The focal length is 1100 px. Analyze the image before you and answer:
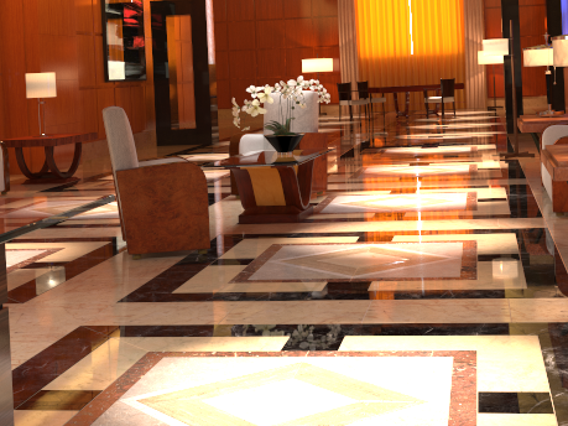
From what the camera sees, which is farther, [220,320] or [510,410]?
[220,320]

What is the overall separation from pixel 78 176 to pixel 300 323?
29.0ft

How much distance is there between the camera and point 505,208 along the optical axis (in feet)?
28.2

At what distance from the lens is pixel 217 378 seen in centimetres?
419

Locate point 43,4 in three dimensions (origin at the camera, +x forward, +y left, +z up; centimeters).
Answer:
(1405, 312, 270)

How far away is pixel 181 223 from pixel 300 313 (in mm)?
1932

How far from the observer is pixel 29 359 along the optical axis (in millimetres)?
4611

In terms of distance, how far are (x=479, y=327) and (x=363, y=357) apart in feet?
2.18

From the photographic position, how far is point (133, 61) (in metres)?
18.0

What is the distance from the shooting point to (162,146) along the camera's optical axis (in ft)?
61.0

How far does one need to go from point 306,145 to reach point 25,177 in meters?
5.10

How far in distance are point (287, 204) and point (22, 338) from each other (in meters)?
3.74

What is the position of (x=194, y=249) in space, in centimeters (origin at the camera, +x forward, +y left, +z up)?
(700, 56, -23)

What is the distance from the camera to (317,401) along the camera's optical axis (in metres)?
3.84

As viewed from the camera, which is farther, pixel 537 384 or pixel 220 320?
pixel 220 320

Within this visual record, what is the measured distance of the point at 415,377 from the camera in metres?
4.08

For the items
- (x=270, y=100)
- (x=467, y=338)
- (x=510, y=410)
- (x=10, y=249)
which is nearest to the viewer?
(x=510, y=410)

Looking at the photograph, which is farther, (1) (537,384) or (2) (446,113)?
(2) (446,113)

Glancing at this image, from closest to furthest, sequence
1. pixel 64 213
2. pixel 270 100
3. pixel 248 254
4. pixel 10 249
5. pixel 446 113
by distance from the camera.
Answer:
1. pixel 64 213
2. pixel 248 254
3. pixel 10 249
4. pixel 270 100
5. pixel 446 113

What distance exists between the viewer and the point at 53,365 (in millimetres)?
4492

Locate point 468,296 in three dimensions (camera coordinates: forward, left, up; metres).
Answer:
(5.42, -0.90, -0.40)

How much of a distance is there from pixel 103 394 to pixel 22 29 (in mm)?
10631

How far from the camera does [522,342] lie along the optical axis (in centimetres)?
450
